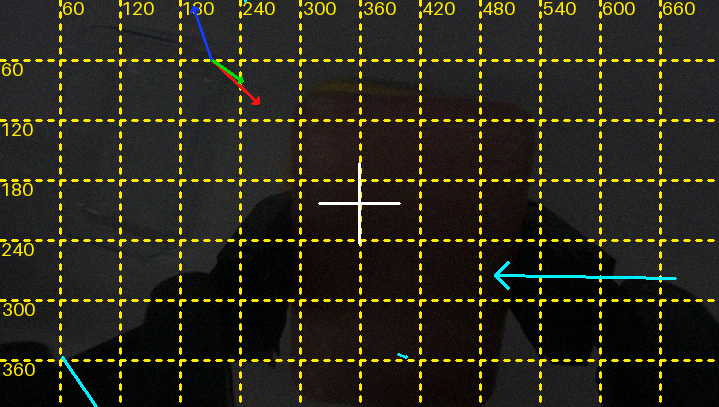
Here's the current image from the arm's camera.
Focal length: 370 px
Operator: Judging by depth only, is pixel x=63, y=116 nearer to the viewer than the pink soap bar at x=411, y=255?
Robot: no
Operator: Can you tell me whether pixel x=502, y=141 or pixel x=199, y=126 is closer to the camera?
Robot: pixel x=502, y=141
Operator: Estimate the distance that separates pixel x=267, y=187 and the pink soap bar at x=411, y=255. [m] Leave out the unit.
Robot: 0.184
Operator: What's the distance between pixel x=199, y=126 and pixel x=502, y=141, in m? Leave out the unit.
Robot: 0.226
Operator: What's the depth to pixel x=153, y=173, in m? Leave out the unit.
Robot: 0.250
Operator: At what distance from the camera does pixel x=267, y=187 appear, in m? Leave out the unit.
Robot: 0.239
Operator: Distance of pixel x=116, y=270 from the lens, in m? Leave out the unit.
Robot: 0.258
